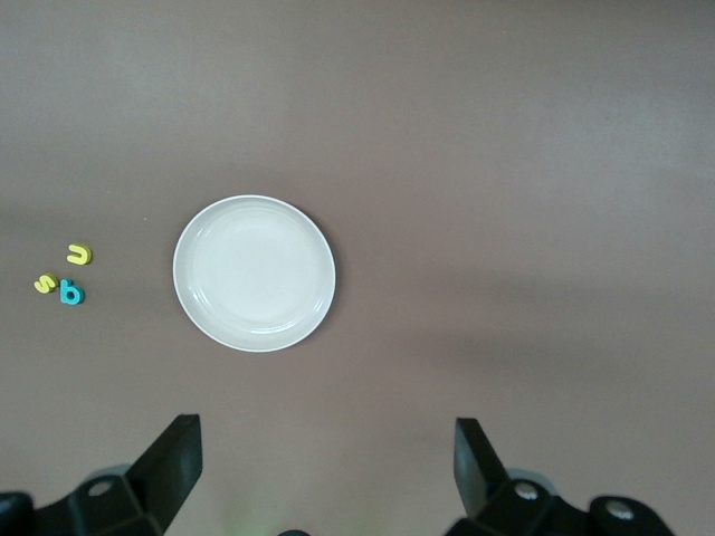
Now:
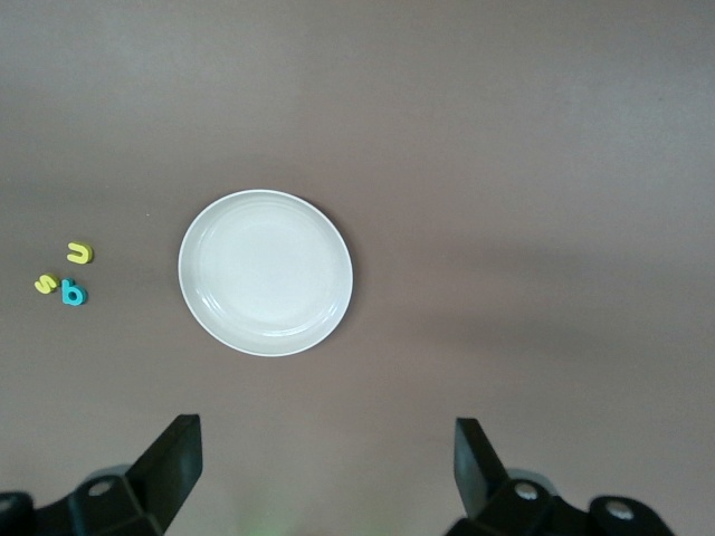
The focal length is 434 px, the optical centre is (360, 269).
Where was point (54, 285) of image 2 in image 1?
[53, 285]
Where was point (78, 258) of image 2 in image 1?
[78, 259]
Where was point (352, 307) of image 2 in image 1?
[335, 306]
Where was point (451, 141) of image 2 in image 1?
[425, 153]
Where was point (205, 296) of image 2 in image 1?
[197, 295]
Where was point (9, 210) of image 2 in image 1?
[13, 214]
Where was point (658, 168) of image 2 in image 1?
[609, 178]
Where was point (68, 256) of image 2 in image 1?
[68, 257]
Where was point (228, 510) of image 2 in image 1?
[215, 507]
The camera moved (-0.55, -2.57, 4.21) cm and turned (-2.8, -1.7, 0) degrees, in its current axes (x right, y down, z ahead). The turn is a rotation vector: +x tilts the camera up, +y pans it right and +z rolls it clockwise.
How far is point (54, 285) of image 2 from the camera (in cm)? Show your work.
Same point in image 1: (53, 285)
Lens distortion: small
Corrected for the turn = (53, 285) rotated by (2.8, 1.7, 0) degrees = (72, 264)
Disparity in y = 264 - 285 = -21 px
Pixels from centre = 264 - 269 = -5 px
Depth = (focal length * move down - pixels from centre * move ahead) / disparity = (434 * (-2.57) - (-5) * 4.21) / (-21) = (-1115.38 - (-21.05)) / (-21) = -1094.33 / (-21) = 52.1 cm
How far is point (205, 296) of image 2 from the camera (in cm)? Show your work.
Same point in image 1: (197, 295)
Lens distortion: small
Corrected for the turn = (197, 295) rotated by (2.8, 1.7, 0) degrees = (212, 274)
Disparity in y = 274 - 296 = -22 px
Pixels from centre = 274 - 269 = 5 px
Depth = (focal length * move down - pixels from centre * move ahead) / disparity = (434 * (-2.57) - 5 * 4.21) / (-22) = (-1115.38 - 21.05) / (-22) = -1136.43 / (-22) = 51.7 cm
